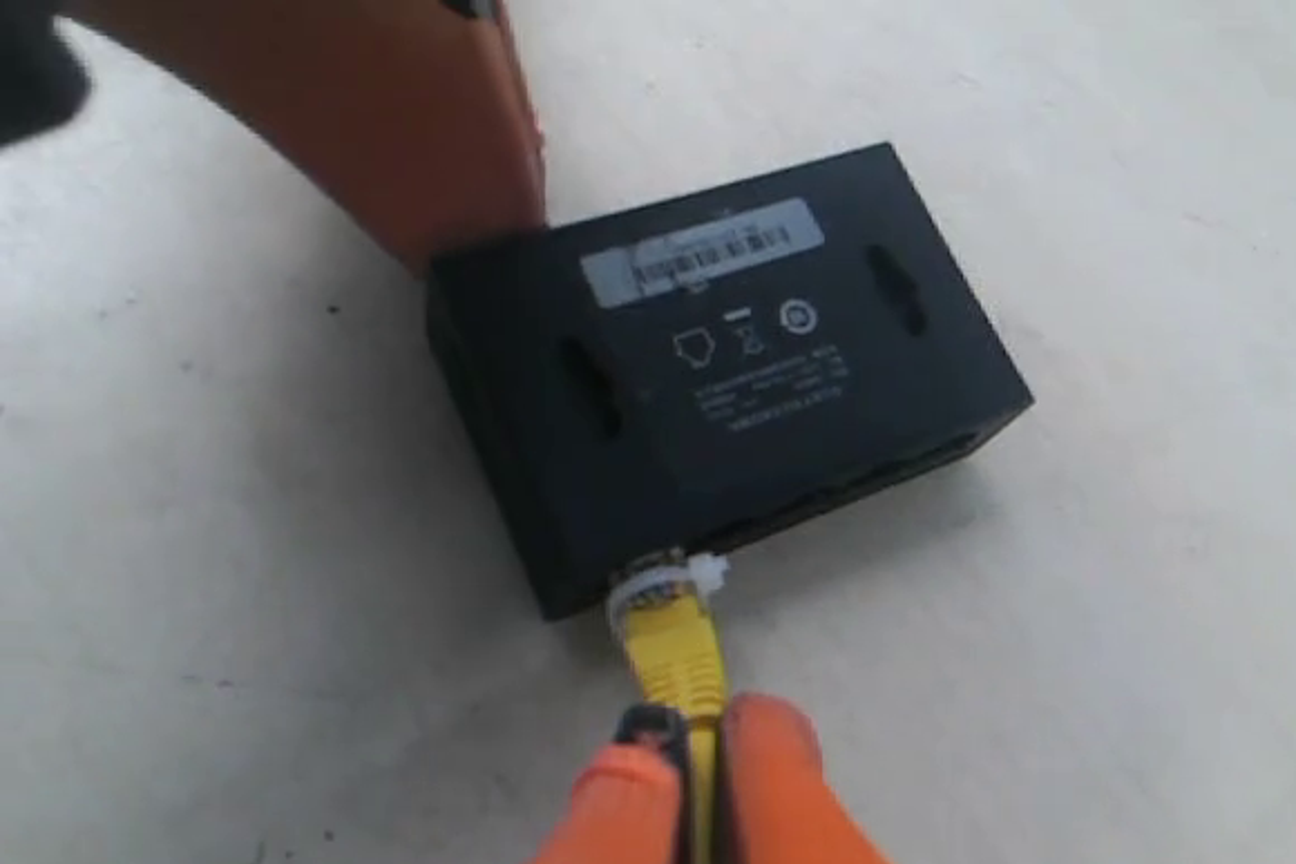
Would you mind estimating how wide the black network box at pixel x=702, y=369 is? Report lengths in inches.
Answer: About 2.1 inches
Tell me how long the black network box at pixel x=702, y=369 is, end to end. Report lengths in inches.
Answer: About 3.3 inches
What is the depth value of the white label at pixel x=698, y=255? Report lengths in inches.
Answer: About 6.7 inches
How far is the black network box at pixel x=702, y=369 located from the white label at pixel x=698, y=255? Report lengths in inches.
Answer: About 0.8 inches
